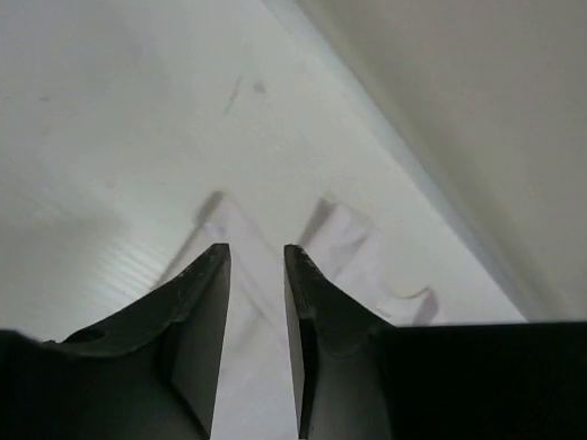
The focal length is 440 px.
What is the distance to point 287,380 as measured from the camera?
289 mm

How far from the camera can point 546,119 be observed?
0.283 meters

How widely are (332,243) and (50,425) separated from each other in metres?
0.281

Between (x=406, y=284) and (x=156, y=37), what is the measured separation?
0.887ft

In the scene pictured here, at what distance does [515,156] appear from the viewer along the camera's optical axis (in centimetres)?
32.5

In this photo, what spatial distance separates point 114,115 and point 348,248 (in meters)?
0.187

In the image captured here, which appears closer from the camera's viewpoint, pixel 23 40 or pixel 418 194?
pixel 23 40

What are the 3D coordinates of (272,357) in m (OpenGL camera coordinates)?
(-0.013, -0.087, -0.281)

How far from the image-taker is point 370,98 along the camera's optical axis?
1.099 feet

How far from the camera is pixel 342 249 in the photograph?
0.322 m

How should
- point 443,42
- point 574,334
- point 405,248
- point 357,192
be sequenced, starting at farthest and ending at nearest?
1. point 405,248
2. point 357,192
3. point 443,42
4. point 574,334

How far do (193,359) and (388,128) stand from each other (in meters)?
0.298

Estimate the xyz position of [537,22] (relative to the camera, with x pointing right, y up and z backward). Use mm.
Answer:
(127, 103, -231)

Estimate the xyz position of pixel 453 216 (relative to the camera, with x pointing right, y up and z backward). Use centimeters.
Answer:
(14.8, 0.4, -41.8)

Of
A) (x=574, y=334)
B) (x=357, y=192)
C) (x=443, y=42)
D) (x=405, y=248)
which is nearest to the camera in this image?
(x=574, y=334)

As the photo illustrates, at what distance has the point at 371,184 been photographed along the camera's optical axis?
344 millimetres

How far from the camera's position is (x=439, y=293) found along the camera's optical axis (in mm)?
409

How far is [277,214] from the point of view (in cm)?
28.2

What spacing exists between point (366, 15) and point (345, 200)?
125 mm

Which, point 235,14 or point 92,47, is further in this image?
point 235,14

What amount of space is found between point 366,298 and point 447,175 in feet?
0.421

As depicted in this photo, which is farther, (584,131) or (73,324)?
(584,131)

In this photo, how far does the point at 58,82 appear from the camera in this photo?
19.5 centimetres
